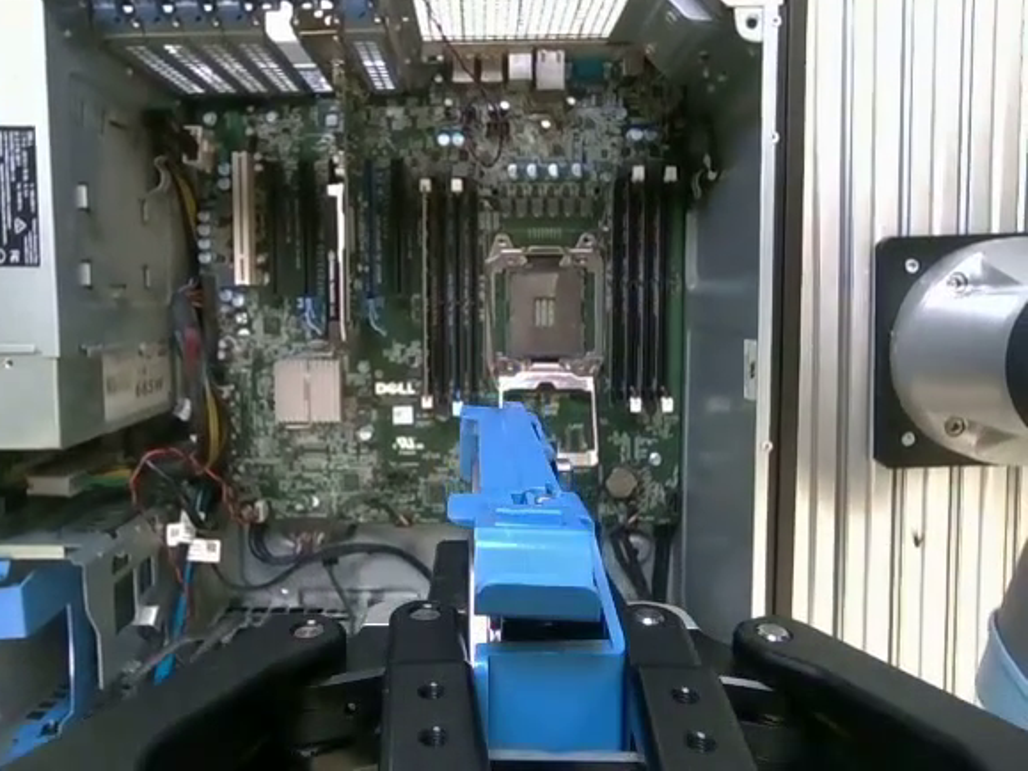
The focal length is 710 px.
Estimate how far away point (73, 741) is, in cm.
8.1
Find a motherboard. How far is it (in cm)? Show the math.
Location: (427, 254)
Edges: (208, 293), (680, 293)
Size in the image = 680 - 208 = 472 px
Physical size ~ 31.4 cm
Depth = focal length * physical size / size in the image = 710 * 31.4 / 472 = 47.2 cm
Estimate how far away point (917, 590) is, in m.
0.505
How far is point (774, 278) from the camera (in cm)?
32.7
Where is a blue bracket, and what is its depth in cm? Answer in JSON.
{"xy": [553, 695], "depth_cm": 10.4}
